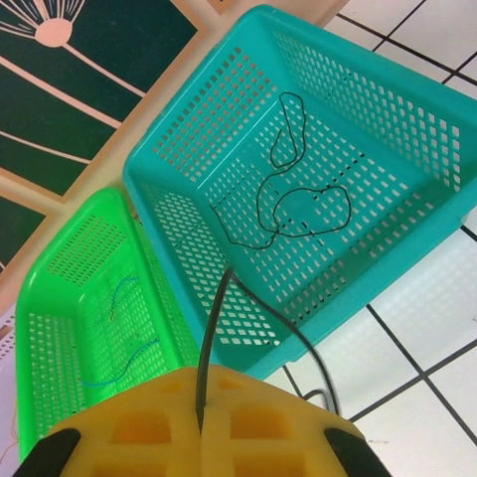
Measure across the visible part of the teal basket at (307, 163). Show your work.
Real span ≈ 26.0 cm
Opposite edges: (178, 298), (403, 68)
Span in the image = √((403 − 178)² + (298 − 68)²) = 322 px
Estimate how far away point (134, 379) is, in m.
0.516
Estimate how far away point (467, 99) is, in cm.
25.2
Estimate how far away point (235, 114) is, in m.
0.513
